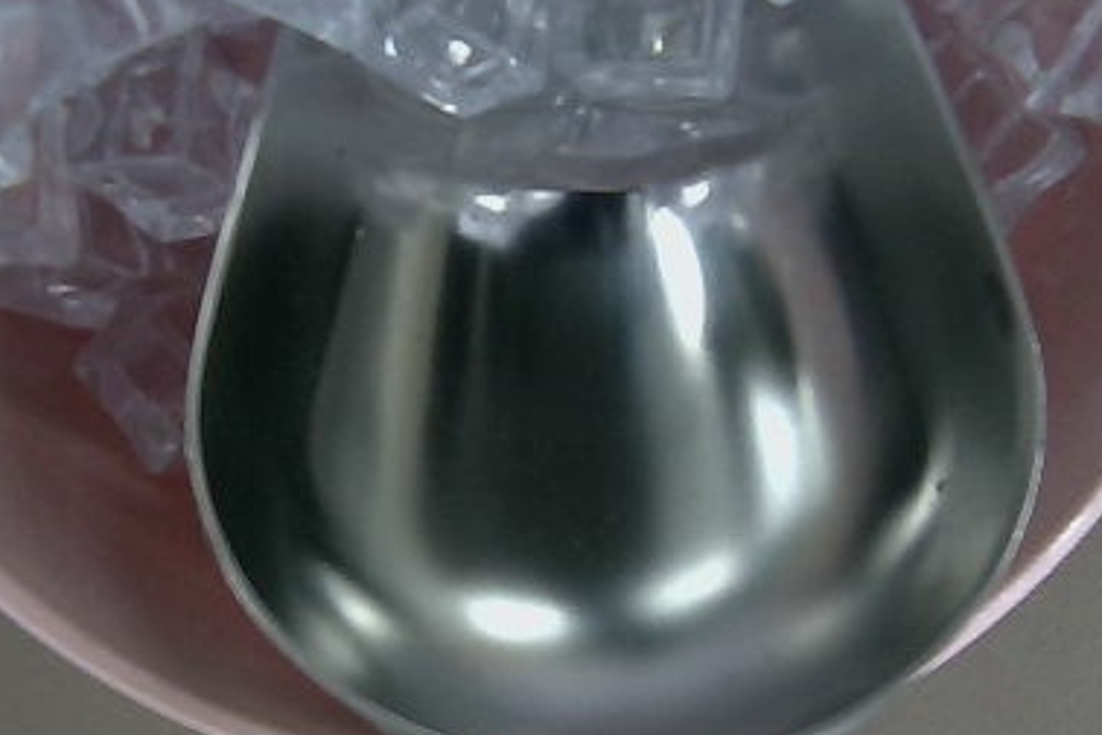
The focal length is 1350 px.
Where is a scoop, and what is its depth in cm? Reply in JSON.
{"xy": [610, 468], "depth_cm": 14.0}
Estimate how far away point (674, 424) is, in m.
0.143
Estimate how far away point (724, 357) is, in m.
0.146
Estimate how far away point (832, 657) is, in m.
0.137
